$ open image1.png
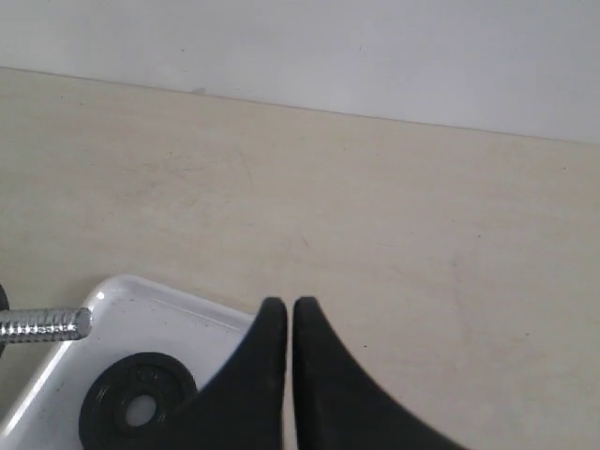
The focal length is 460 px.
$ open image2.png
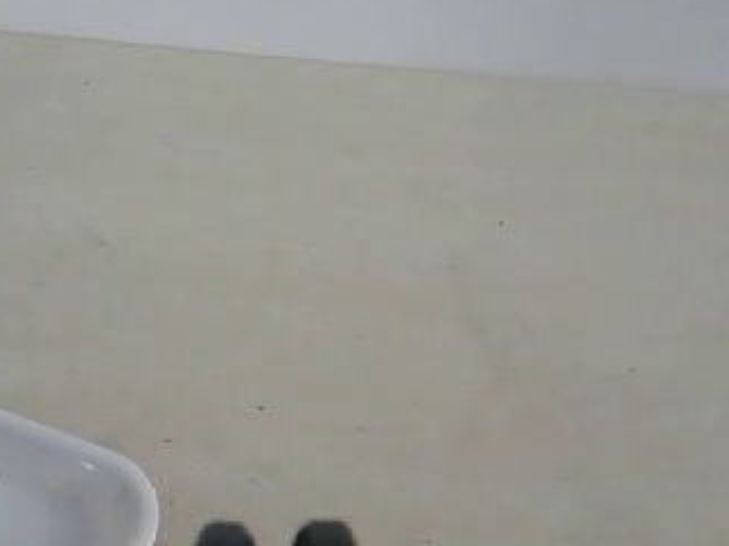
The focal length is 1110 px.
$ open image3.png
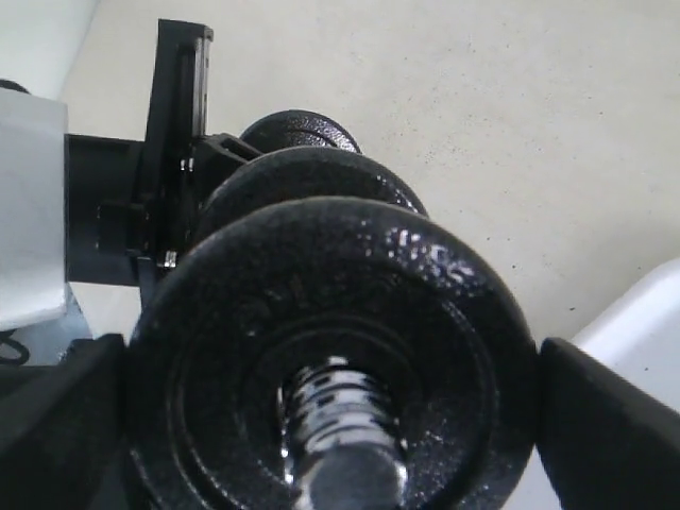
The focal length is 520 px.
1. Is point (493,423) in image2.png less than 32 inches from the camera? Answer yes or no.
Yes.
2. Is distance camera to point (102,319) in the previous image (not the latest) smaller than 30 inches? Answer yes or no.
Yes.
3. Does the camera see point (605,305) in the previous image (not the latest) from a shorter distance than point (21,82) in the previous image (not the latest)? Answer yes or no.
Yes.
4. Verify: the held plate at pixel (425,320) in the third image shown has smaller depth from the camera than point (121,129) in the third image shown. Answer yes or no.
Yes.
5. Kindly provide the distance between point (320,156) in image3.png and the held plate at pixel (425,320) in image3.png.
Somewhere around 2.7 inches.
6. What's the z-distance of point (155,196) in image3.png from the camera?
Maybe 8.1 inches.
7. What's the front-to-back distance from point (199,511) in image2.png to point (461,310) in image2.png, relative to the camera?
Roughly 4.7 inches farther from the camera.
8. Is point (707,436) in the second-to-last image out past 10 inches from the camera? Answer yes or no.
Yes.
